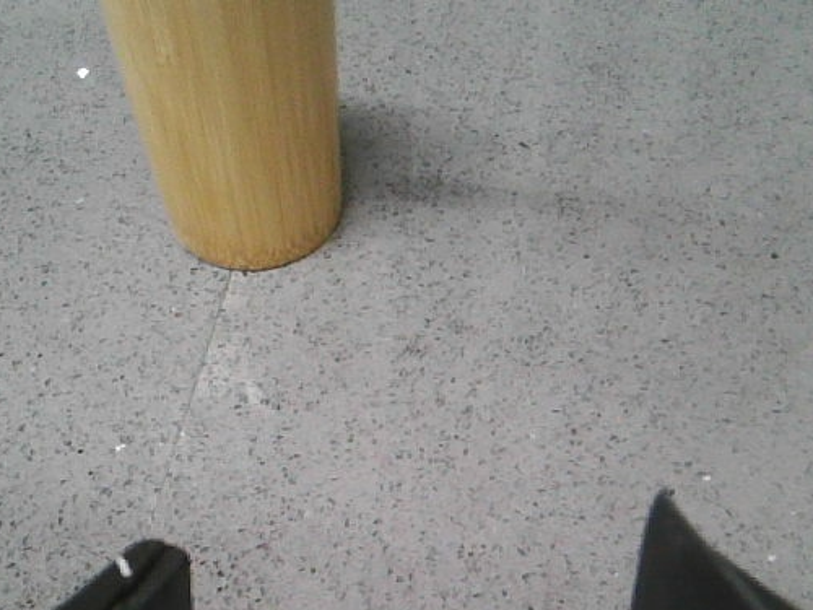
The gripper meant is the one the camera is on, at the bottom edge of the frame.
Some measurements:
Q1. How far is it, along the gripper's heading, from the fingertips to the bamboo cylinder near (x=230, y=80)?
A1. 18.9 centimetres.

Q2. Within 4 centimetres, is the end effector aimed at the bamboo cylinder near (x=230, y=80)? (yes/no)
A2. No.

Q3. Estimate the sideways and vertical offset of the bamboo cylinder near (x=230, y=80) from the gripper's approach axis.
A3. Left: 5.9 centimetres; up: 6.8 centimetres.

